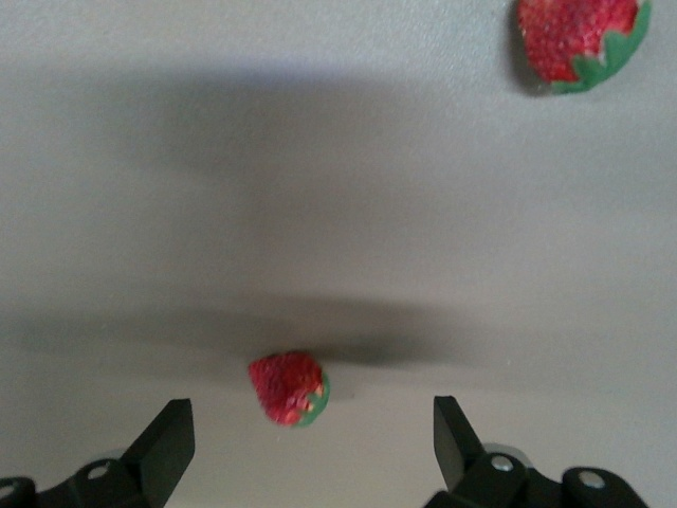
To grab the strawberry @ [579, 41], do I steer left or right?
right

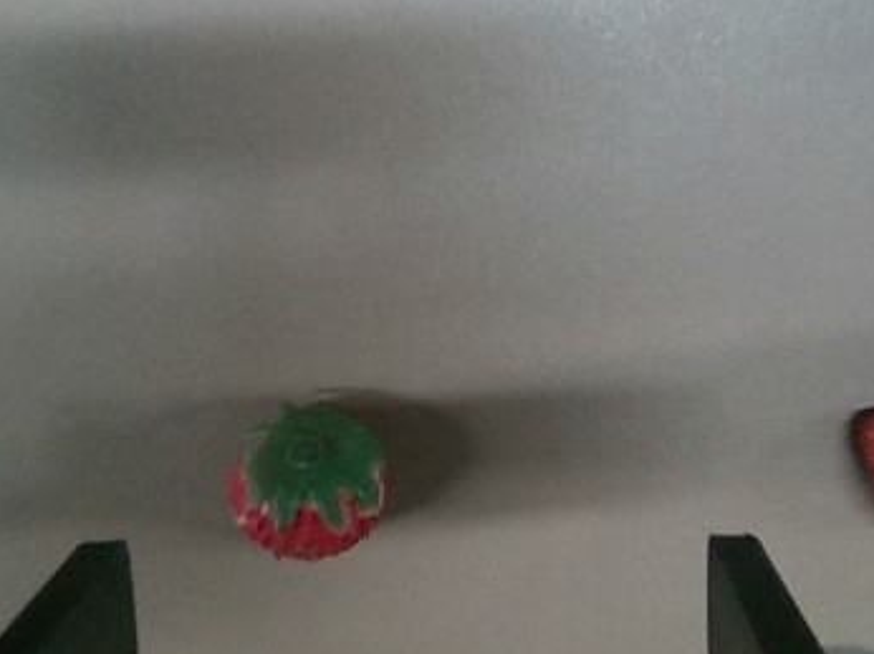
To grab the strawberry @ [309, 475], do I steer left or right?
left

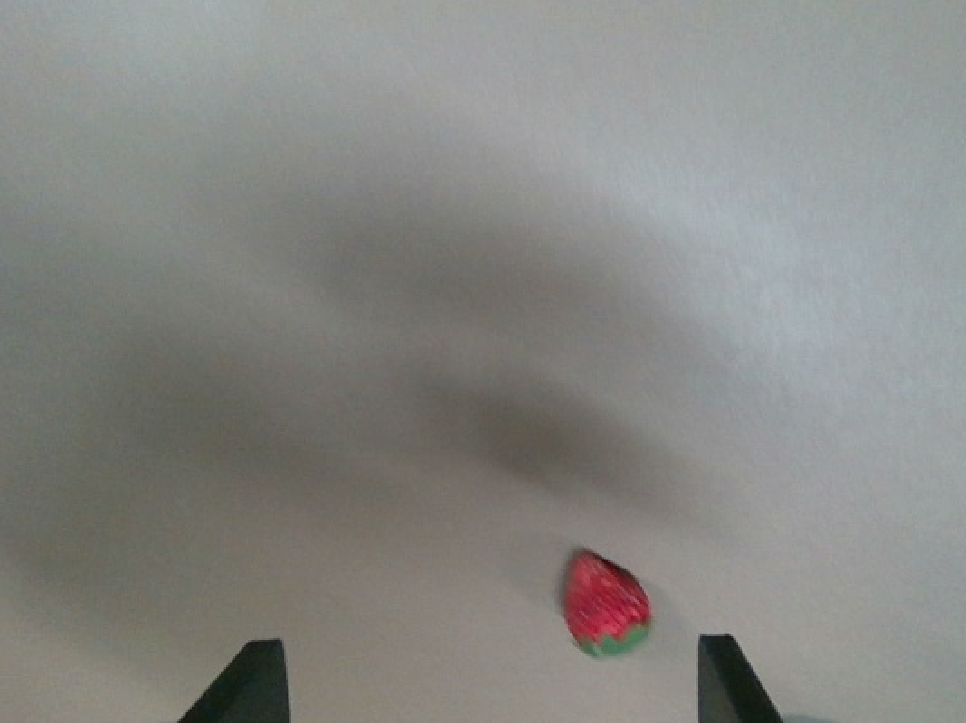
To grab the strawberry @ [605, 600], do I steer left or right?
right

